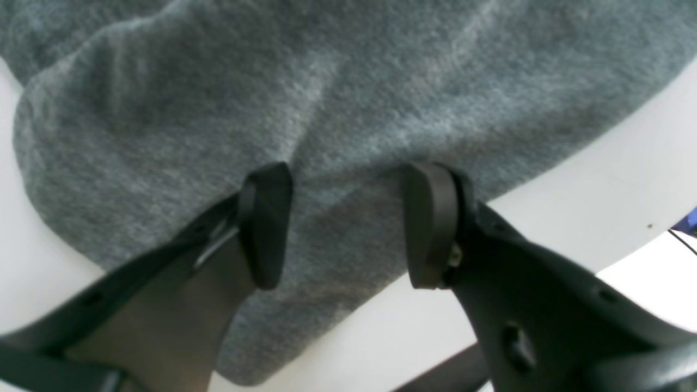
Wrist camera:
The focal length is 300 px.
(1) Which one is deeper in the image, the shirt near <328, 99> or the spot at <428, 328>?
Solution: the spot at <428, 328>
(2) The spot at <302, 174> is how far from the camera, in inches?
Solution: about 4.4 in
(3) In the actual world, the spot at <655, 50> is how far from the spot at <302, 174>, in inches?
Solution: about 5.1 in
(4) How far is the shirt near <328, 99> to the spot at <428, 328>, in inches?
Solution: about 4.4 in
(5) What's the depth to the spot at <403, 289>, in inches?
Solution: about 5.2 in
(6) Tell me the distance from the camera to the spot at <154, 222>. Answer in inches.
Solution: about 4.6 in
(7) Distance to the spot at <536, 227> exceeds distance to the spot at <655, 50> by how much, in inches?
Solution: about 1.3 in
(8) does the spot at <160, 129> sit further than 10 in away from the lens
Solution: nope
